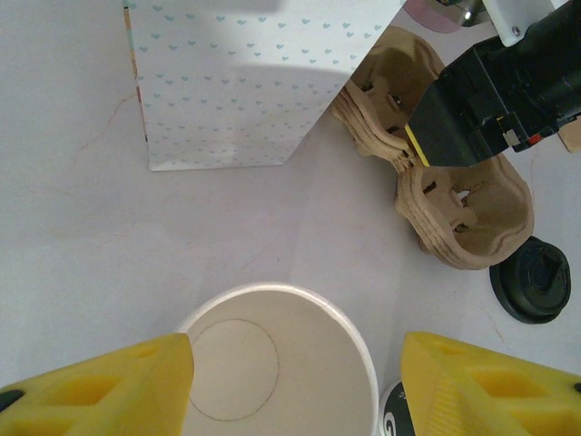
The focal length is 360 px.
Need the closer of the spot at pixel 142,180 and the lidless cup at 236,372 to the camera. The lidless cup at 236,372
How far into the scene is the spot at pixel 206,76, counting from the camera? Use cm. 17.7 cm
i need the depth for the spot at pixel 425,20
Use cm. 40.8 cm
